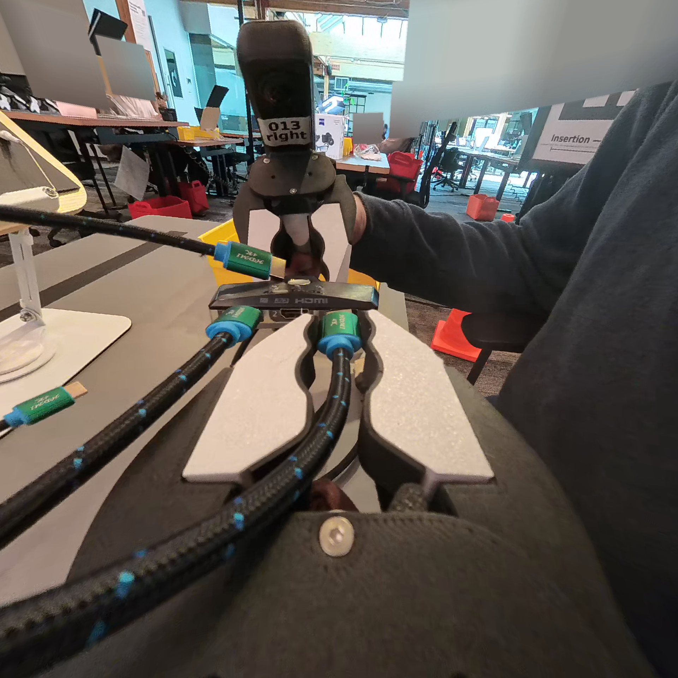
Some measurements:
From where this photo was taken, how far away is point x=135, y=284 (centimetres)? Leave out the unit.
52.0
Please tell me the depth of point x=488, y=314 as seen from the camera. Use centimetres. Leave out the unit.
38.7
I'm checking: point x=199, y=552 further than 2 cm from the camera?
Yes
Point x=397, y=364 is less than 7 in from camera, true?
Yes
